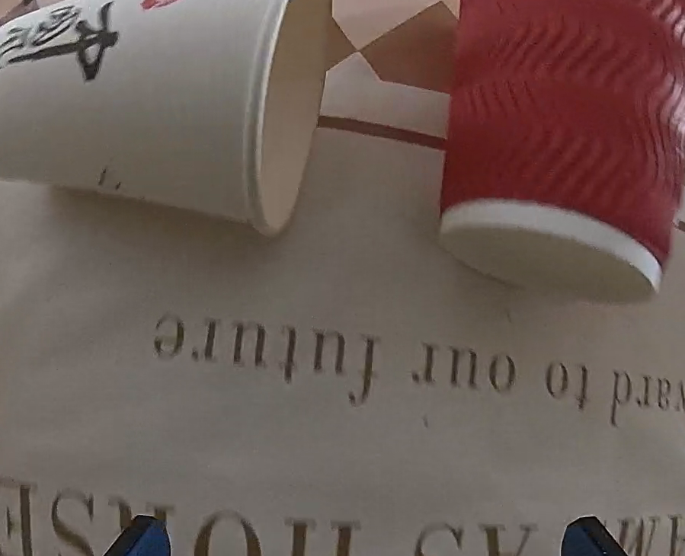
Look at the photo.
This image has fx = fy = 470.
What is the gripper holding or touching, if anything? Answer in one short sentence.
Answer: The gripper is not holding any object.
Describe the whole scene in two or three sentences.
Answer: A white cup with dark brush-style writing lies on its side at the left, and a red cup with a wavy ridged surface is at the right. They are on a beige printed surface with lettering that appears upside down. Two dark gripper tips show at the bottom edge of the photo.
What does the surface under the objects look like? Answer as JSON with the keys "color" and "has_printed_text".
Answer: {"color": "beige", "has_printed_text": true}
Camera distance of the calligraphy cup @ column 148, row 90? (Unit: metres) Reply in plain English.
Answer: Maybe 0.083 meters.
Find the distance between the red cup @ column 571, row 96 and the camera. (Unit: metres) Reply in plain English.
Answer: It's about 0.093 meters away.
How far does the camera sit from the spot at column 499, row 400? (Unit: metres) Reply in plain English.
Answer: It's about 0.139 meters away.
